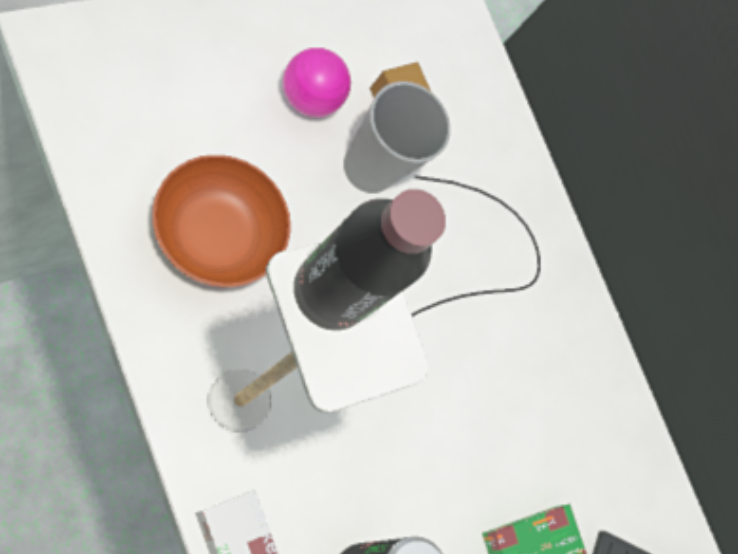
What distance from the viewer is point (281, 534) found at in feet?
2.834

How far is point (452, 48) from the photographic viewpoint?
42.37 inches

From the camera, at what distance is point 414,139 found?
0.963m

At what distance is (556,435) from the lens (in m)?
0.986

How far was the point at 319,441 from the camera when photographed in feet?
2.951

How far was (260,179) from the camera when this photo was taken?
922 mm

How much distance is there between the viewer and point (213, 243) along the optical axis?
0.914 metres

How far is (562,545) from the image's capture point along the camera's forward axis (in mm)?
923
